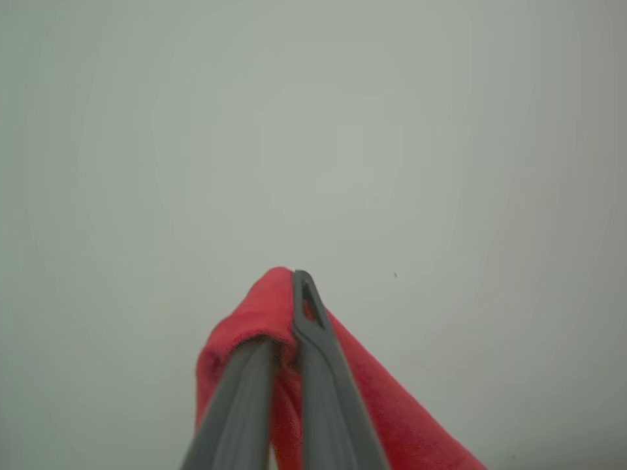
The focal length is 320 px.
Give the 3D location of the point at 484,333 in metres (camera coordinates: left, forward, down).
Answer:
(-0.278, 0.523, 0.162)

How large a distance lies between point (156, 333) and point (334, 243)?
419mm

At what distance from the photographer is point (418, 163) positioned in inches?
21.21

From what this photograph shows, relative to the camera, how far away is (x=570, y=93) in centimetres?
49.3

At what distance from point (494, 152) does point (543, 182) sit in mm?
84

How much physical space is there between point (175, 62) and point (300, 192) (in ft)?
1.145

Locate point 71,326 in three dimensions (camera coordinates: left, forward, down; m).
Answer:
(0.537, 0.655, 0.200)

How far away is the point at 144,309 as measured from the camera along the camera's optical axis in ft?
2.107

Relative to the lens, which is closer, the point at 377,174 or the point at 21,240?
the point at 377,174

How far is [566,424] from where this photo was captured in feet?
1.640

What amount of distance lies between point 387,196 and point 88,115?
0.631 meters

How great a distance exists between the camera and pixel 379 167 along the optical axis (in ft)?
1.809

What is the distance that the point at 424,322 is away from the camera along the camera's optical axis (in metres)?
0.540

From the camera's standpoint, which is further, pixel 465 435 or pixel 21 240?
pixel 21 240

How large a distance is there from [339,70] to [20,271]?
0.780 m

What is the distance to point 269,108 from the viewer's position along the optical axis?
583 mm

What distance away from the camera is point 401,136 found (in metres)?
0.543

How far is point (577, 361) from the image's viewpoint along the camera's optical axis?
0.497 m

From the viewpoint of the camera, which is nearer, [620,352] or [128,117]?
[620,352]

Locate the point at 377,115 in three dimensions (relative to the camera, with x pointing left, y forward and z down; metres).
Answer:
(-0.103, 0.550, -0.197)

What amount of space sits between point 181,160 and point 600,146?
0.690m
